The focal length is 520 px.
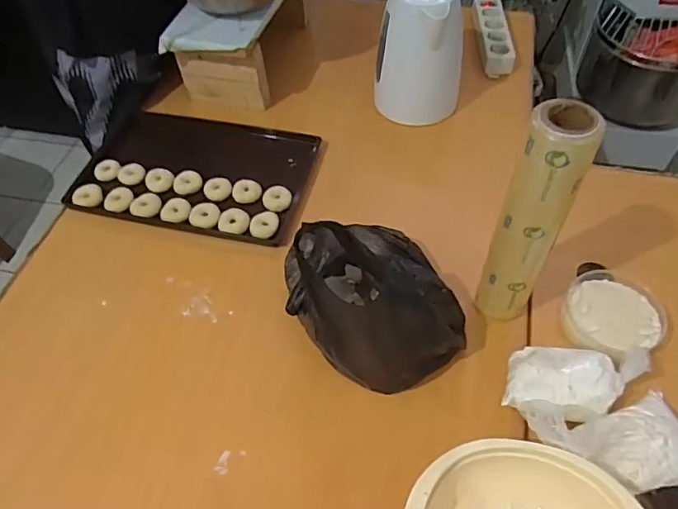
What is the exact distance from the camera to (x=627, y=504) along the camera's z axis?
1.624 feet

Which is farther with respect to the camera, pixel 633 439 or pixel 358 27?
pixel 358 27

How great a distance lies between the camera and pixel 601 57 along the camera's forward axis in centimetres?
157.7

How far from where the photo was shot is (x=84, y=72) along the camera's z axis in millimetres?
941

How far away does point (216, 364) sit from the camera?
2.212 ft

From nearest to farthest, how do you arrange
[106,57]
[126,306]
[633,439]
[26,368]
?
[633,439]
[26,368]
[126,306]
[106,57]

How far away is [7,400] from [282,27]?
0.874 metres

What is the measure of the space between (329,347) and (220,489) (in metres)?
0.201

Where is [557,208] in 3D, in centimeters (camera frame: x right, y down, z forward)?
(22.2, -4.7, 53.3)

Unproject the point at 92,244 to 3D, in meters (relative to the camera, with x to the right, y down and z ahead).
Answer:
(-0.375, -0.014, 0.794)

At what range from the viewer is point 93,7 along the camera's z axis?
2.985 feet

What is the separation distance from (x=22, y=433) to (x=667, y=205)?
0.919 meters

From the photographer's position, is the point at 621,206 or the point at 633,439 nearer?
the point at 633,439

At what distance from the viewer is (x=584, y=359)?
0.604 meters

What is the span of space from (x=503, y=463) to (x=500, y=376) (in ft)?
0.380

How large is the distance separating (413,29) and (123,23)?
0.513m

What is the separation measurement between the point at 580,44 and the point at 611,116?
0.962ft

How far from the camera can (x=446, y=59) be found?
0.864m

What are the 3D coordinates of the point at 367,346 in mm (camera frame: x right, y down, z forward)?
(31, 103, 586)

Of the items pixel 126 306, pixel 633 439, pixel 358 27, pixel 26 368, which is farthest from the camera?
pixel 358 27

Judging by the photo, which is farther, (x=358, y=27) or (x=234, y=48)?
(x=358, y=27)

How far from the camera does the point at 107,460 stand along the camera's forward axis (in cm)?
60.5

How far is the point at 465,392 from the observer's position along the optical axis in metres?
0.642
